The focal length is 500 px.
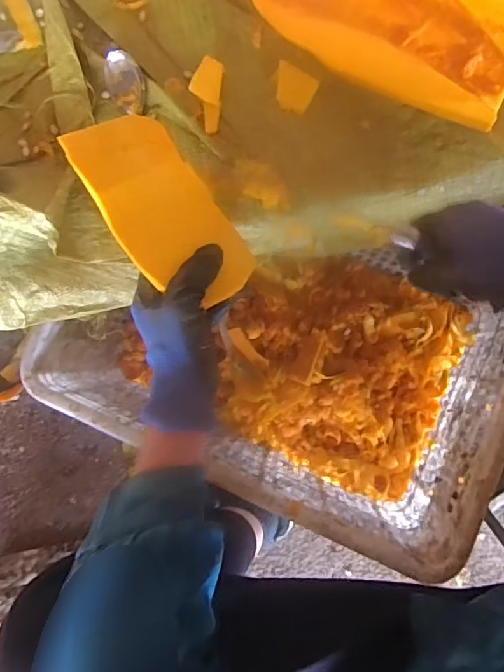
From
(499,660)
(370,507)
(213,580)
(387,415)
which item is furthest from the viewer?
(387,415)

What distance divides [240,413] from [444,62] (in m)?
0.533

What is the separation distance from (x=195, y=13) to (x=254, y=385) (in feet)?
1.612

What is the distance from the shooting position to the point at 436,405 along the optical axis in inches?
30.47

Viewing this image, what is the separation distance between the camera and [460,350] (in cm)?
75.9

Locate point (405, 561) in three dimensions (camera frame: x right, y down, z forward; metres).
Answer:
(0.159, 0.230, 0.535)

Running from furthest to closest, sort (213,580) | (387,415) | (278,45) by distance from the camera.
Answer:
1. (387,415)
2. (278,45)
3. (213,580)

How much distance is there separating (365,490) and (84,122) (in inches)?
24.29

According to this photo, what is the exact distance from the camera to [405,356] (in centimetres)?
78.2

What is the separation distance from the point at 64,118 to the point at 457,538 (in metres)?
0.610

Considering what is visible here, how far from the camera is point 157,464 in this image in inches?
14.27

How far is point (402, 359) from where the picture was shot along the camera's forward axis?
30.82 inches

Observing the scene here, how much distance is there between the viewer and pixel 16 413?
2.990 ft

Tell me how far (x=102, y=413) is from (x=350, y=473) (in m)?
0.371

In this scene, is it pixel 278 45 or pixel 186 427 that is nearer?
pixel 186 427

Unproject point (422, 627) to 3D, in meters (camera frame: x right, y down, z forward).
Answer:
(0.148, 0.250, 0.454)

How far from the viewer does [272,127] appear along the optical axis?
490mm

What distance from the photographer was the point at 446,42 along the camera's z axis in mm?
446

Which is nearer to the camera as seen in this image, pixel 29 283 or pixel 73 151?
pixel 73 151

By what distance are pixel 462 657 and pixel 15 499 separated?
0.799 m

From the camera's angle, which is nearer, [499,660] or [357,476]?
[499,660]

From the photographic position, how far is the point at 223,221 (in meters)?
0.415

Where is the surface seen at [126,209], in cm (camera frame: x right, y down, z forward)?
(-9.9, -10.1, 38.8)
